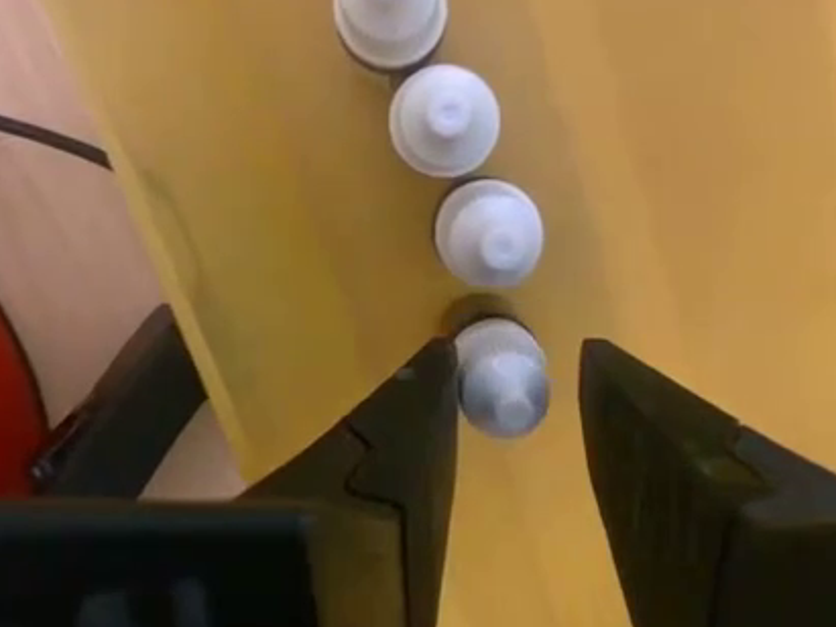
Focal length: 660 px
Prompt: How broad is the tiny white-capped bottle at (444, 112)?
Response: 16 millimeters

Prompt: How far is the tiny white-capped bottle at (444, 112) from me, looking through this camera?
Response: 93 millimeters

